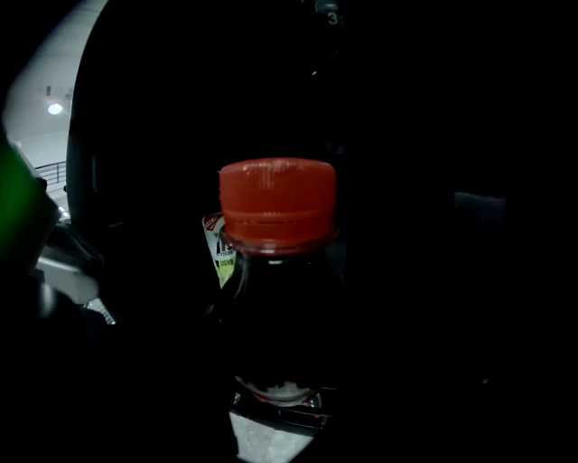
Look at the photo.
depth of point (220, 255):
9in
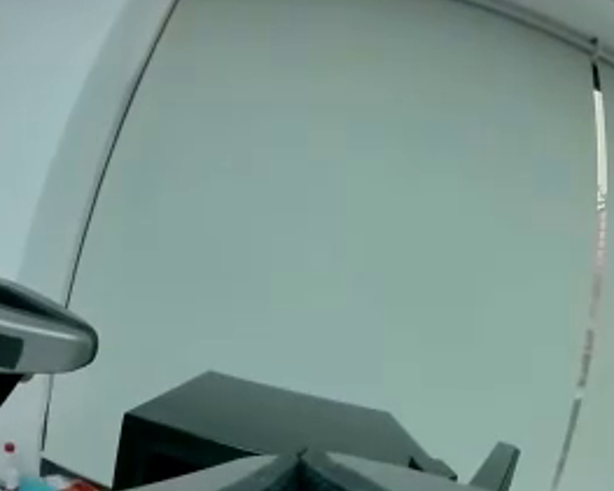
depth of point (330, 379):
37in
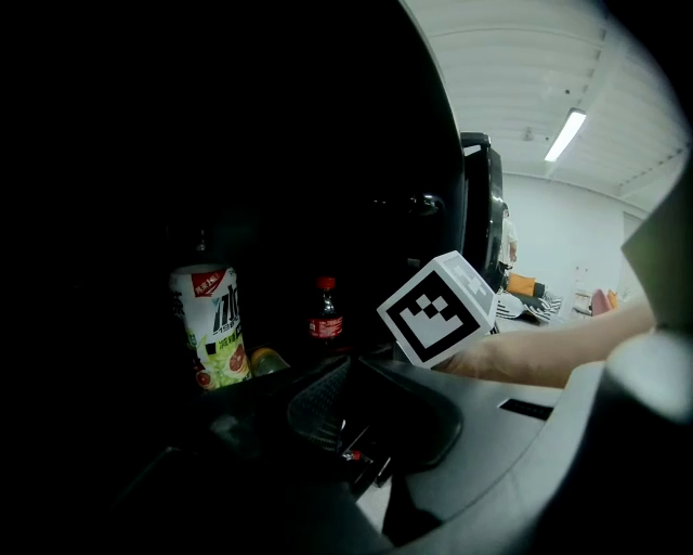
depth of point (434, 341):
4in
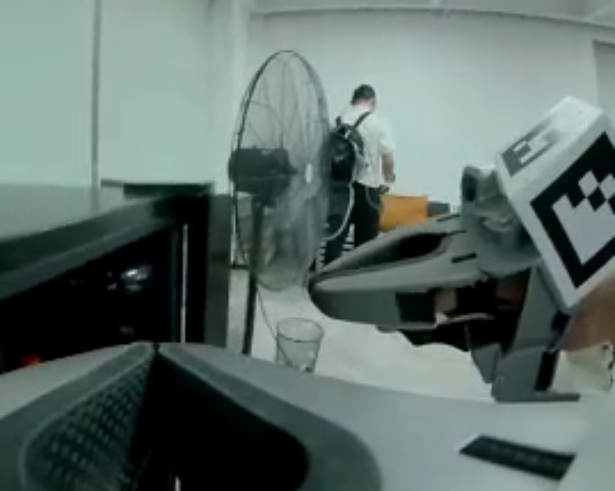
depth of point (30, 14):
24in
